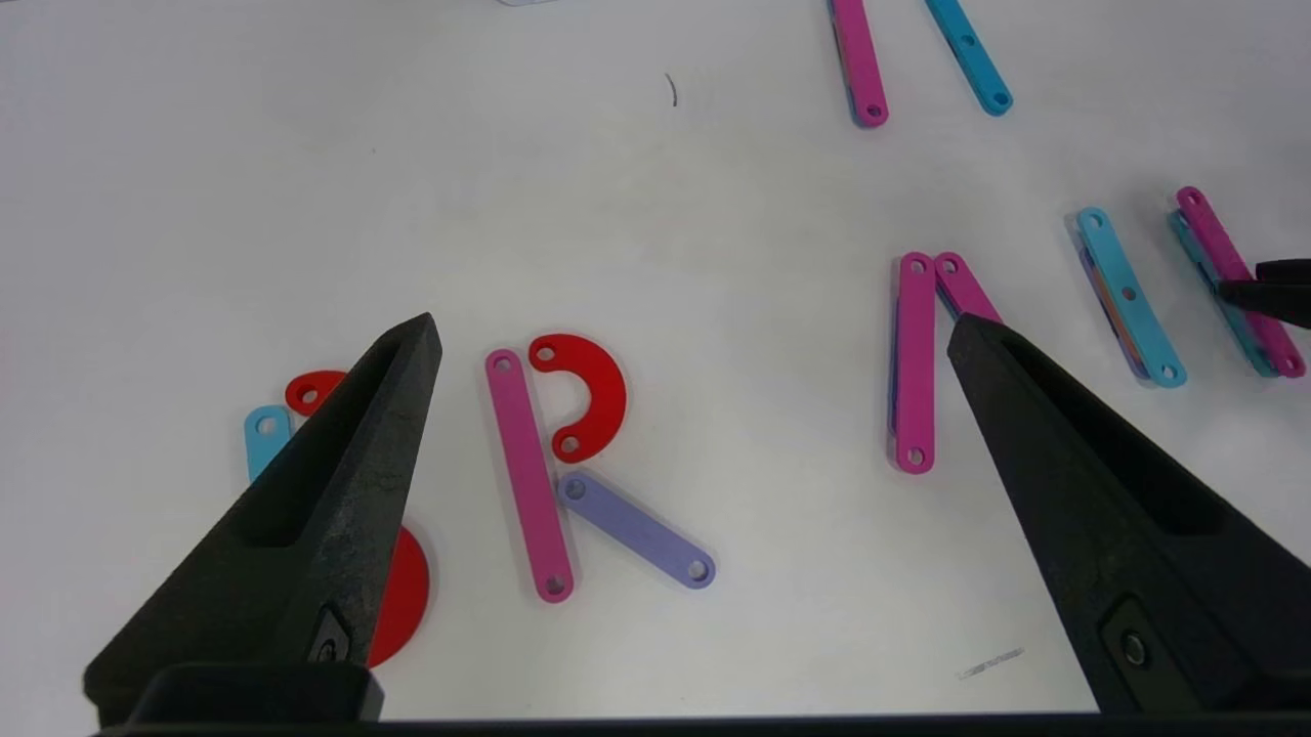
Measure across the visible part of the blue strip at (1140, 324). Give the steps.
True size: about 11.8 cm
Edge pixels: (1083, 210), (1172, 387)
Apparent size = sqrt((1172 - 1083)^2 + (387 - 210)^2) = 198 px
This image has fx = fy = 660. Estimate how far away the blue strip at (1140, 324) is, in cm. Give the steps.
Distance from the camera = focal length * true size / apparent size = 660 * 11.8 / 198 = 39.3 cm
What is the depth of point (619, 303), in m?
0.37
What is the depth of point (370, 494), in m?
0.09
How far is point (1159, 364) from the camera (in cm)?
37.6
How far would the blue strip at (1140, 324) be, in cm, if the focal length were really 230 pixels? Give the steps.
Distance from the camera = focal length * true size / apparent size = 230 * 11.8 / 198 = 13.7 cm
